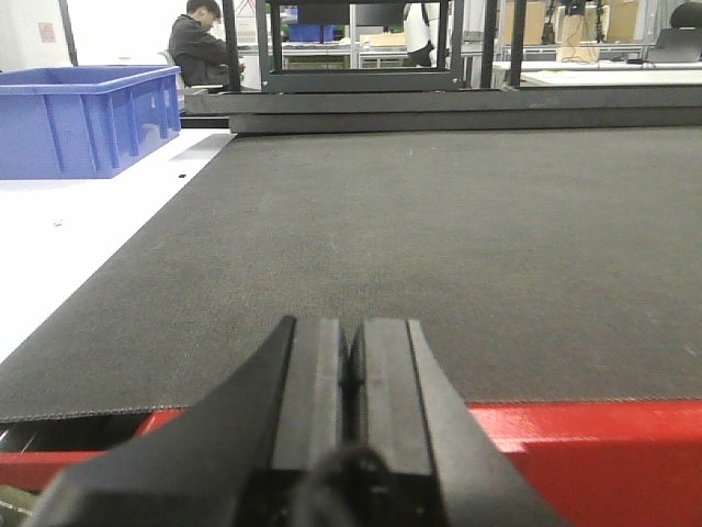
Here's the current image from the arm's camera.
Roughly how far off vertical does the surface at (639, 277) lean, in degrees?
90 deg
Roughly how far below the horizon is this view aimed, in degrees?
24 deg
